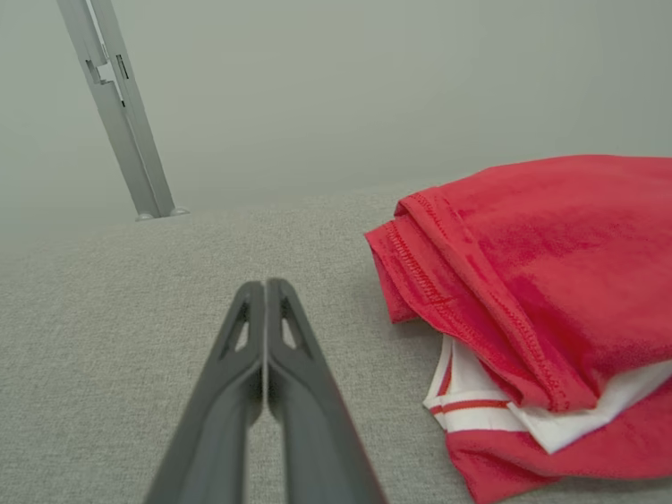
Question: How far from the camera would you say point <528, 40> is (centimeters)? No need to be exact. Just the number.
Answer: 68

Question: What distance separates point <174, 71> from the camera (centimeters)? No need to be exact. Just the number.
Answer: 64

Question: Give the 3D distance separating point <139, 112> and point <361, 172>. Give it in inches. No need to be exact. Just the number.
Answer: 15

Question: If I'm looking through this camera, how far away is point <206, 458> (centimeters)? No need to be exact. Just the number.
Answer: 6

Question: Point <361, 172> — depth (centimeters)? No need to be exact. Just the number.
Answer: 76

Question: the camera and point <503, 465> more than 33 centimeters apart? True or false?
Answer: false

